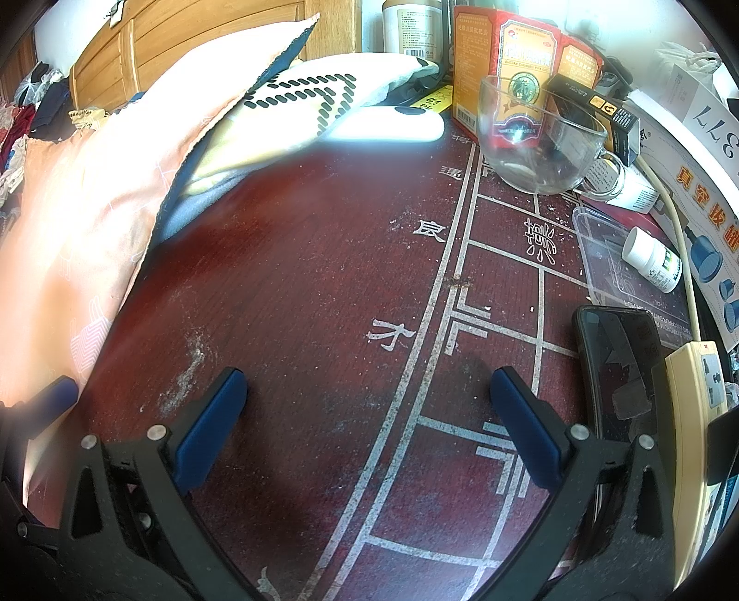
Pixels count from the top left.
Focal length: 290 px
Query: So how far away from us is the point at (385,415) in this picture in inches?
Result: Around 3.6in
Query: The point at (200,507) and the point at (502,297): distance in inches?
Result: Around 6.1in
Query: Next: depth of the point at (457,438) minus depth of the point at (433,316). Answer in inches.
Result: Around -1.1in
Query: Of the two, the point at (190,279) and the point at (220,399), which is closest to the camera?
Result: The point at (220,399)
